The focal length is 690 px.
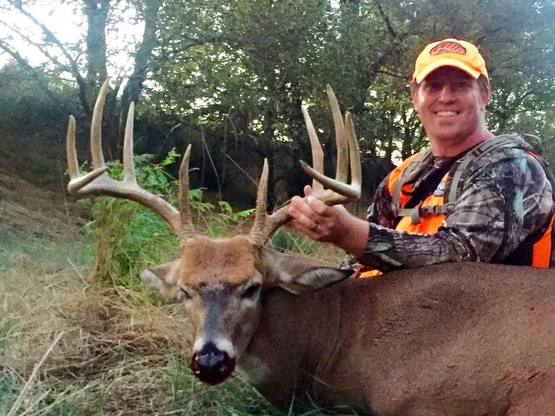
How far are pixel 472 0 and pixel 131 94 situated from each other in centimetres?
542

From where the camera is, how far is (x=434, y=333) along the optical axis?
10.2ft

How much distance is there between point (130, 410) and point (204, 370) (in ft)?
2.48

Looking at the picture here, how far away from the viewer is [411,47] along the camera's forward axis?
35.4 feet

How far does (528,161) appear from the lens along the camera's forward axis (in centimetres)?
336

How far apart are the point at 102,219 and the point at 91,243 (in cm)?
175

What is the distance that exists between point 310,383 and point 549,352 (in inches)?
43.0

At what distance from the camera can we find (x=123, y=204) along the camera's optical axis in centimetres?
545

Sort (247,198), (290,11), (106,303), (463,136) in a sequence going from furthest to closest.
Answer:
1. (247,198)
2. (290,11)
3. (106,303)
4. (463,136)

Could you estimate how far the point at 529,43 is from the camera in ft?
35.2

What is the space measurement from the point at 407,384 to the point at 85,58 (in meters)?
8.30

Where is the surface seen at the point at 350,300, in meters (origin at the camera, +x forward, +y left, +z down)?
(3.44, -0.36, 0.46)

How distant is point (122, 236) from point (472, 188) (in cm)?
313

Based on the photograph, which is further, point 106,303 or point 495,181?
point 106,303

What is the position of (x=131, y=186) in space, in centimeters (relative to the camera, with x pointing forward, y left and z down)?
(359, 77, -11)

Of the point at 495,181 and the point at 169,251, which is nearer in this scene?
the point at 495,181

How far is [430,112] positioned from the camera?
3.85m

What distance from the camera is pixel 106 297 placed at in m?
5.10

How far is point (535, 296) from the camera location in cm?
308

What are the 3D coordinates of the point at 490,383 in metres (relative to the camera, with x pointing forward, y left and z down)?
(2.93, -0.91, 0.75)

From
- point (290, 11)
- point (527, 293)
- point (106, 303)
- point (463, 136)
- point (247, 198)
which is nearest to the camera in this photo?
point (527, 293)

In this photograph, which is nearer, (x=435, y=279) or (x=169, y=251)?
(x=435, y=279)

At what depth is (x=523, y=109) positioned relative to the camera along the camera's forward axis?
37.4 ft
